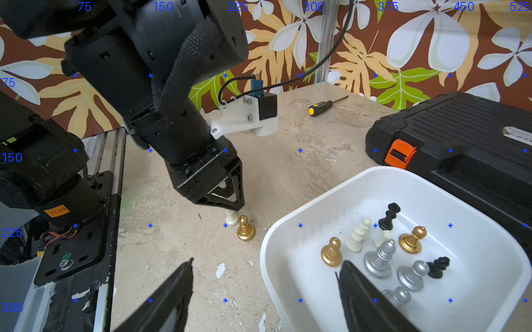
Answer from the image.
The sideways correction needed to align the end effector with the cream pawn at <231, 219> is 5.4 centimetres left.
